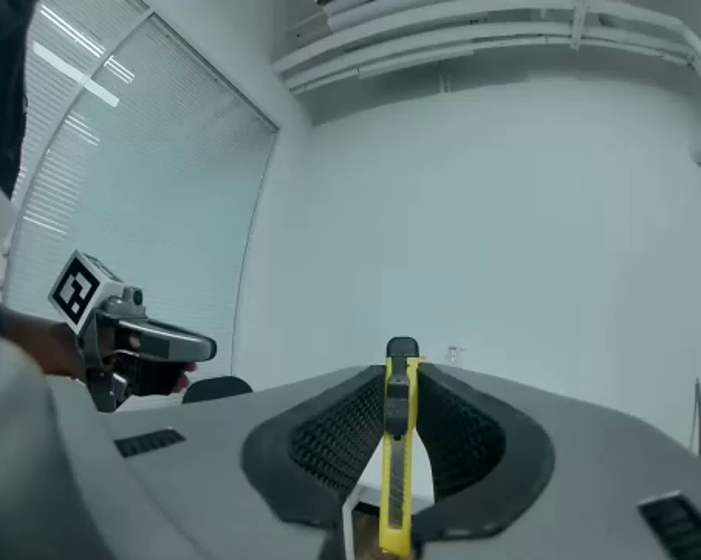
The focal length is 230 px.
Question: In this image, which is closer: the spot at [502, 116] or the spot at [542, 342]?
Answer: The spot at [542, 342]

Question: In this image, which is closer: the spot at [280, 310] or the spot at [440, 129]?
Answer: The spot at [440, 129]

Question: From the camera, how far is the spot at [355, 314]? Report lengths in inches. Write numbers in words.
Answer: Fifty-one inches

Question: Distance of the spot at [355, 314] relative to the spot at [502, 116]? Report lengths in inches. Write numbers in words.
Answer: Fifty-eight inches

